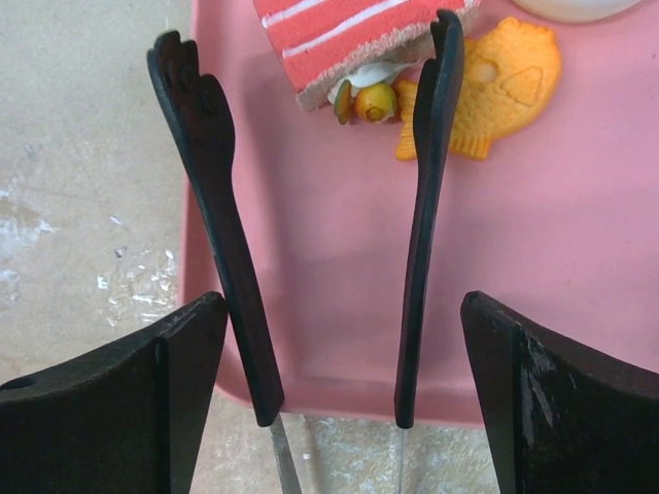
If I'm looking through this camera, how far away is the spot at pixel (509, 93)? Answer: ~14.7 centimetres
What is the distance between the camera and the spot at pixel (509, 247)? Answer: ~16.4 centimetres
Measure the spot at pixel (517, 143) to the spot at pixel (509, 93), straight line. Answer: ~2.1 centimetres
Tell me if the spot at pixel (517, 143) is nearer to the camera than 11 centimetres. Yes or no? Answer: no
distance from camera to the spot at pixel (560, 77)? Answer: ~15.8 centimetres
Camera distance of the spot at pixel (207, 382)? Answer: ~13.2 centimetres
